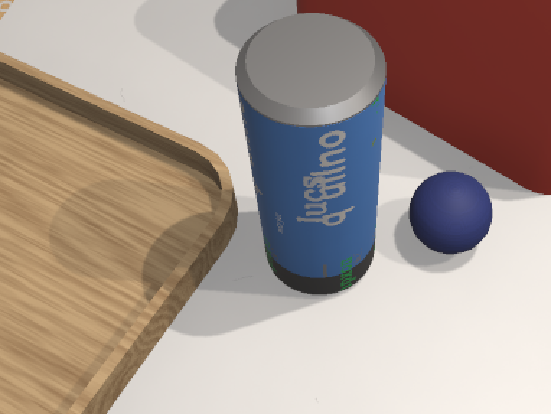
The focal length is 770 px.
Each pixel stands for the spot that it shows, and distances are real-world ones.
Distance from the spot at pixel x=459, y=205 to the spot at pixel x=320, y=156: 0.100 metres
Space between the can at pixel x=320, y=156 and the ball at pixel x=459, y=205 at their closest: 0.017 metres
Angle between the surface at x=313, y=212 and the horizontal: 90°
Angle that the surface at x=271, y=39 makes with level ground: 0°
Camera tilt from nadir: 33°
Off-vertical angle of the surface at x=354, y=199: 0°
